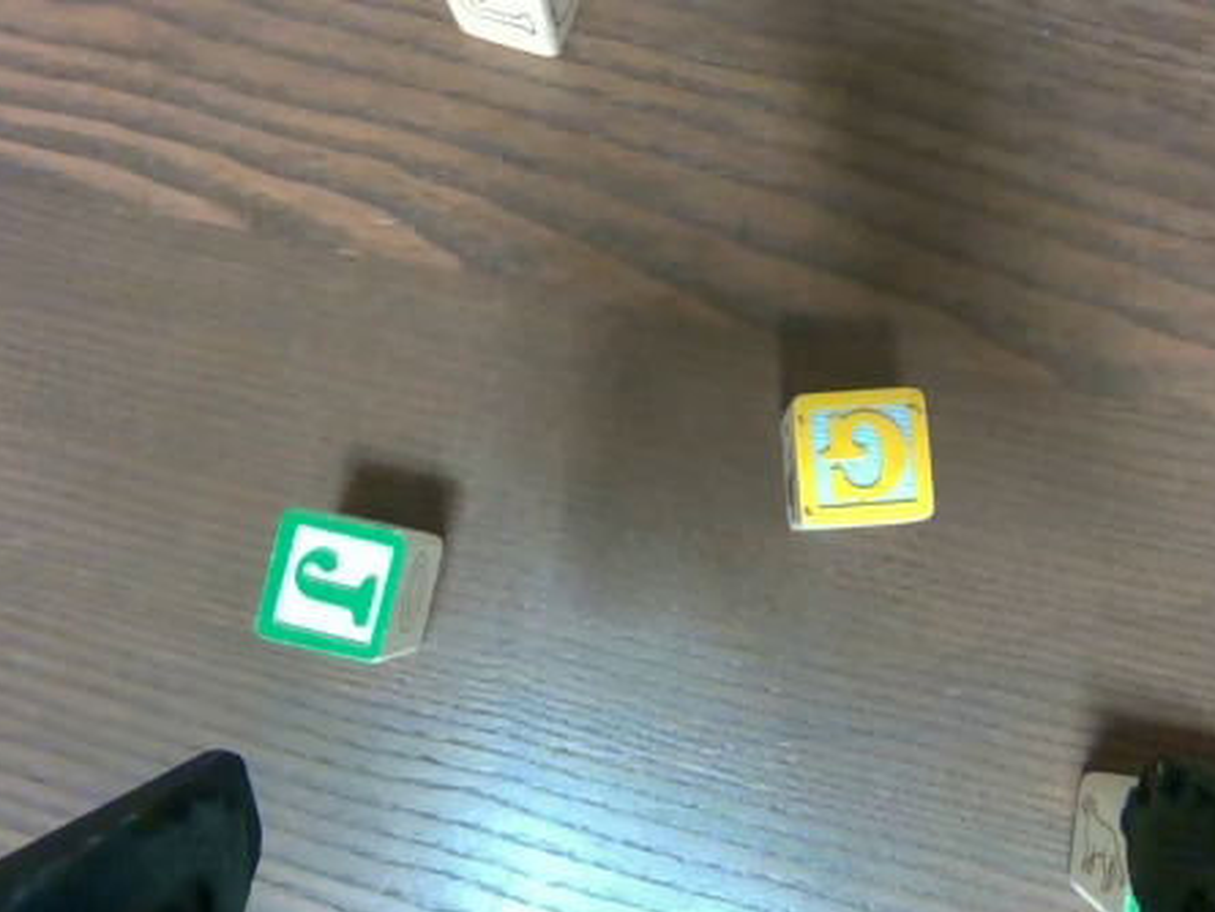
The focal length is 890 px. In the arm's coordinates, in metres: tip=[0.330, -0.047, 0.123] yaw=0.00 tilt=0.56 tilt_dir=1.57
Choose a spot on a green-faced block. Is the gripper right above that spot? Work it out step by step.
Green-faced block: at (345, 599)
Spot straight below the gripper: (675, 676)
Error right in the image ≈ -0.076 m
Error up in the image ≈ 0.018 m
Image right, in the arm's axes = (cos(yaw), sin(yaw)) = (cos(0.00), sin(0.00)) = (1.000, 0.000)
Image up, in the arm's axes = (-sin(yaw), cos(yaw)) = (0.000, 1.000)
Move = error right × image right + error up × image up = -0.076 × (1.000, 0.000) + 0.018 × (0.000, 1.000) = (-0.076, 0.018) m
Goal = tip + move = (0.330, -0.047) + (-0.076, 0.018) = (0.254, -0.029) m
Distance to move = √((-0.076)² + 0.018²) = 0.078 m
Lined up (within 0.02 m)? 0.078 ≥ 0.02, so no
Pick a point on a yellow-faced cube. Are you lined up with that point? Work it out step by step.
Yellow-faced cube: at (855, 440)
Spot straight below the gripper: (675, 676)
Error right in the image ≈ 0.040 m
Error up in the image ≈ 0.056 m
Image right, in the arm's axes = (cos(yaw), sin(yaw)) = (cos(0.00), sin(0.00)) = (1.000, 0.000)
Image up, in the arm's axes = (-sin(yaw), cos(yaw)) = (0.000, 1.000)
Move = error right × image right + error up × image up = 0.040 × (1.000, 0.000) + 0.056 × (0.000, 1.000) = (0.040, 0.056) m
Goal = tip + move = (0.330, -0.047) + (0.040, 0.056) = (0.370, 0.009) m
Distance to move = √(0.040² + 0.056²) = 0.069 m
Lined up (within 0.02 m)? 0.069 ≥ 0.02, so no
